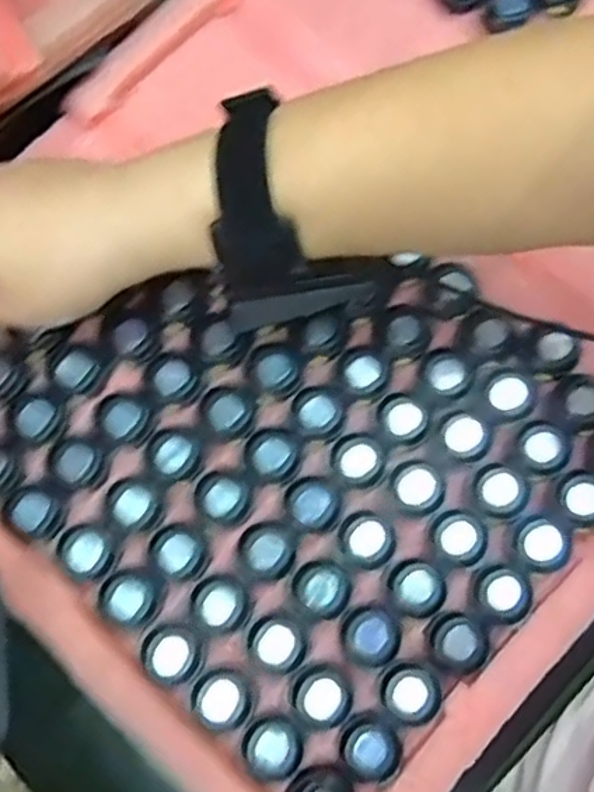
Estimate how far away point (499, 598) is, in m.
0.36
